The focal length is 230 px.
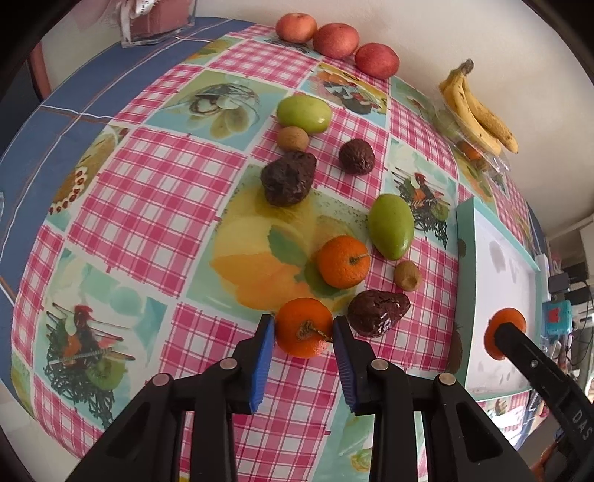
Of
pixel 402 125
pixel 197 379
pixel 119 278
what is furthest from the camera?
pixel 402 125

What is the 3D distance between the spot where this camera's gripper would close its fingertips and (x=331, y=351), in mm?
44

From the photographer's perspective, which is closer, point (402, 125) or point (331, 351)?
point (331, 351)

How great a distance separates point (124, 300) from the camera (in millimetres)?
120

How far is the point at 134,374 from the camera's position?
0.355ft

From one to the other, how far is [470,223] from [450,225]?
0.091 ft

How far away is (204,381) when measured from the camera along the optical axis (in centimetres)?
7.0

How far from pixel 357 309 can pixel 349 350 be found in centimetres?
5.6

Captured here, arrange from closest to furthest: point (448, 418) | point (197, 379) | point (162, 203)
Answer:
point (448, 418) → point (197, 379) → point (162, 203)

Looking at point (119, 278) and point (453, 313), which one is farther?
point (453, 313)

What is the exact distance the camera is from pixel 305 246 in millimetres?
169

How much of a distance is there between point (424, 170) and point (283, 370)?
269mm

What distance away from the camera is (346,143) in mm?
176

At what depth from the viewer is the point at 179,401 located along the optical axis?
6.4 centimetres

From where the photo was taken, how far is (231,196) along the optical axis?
0.533 feet

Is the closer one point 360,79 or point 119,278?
point 119,278

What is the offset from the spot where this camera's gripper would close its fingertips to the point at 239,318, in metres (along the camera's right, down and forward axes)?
(-0.040, 0.003, 0.012)

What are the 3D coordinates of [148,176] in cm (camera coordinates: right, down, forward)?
(-12.4, -6.9, 14.6)

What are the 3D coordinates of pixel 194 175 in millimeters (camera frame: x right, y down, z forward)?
(-85, -68, 158)

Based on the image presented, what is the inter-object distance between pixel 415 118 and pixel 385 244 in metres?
0.264

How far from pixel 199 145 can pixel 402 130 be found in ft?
0.822

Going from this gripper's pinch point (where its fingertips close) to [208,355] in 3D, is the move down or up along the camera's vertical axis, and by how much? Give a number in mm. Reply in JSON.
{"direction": "down", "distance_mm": 26}

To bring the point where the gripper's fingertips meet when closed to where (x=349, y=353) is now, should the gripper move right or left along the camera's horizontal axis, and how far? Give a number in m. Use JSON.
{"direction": "right", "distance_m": 0.021}

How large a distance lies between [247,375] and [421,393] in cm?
6.7

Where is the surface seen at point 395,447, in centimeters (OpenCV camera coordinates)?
(2.6, 5.1, 4.2)

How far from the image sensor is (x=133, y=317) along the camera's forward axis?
0.120 metres

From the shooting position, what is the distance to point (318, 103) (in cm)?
16.7
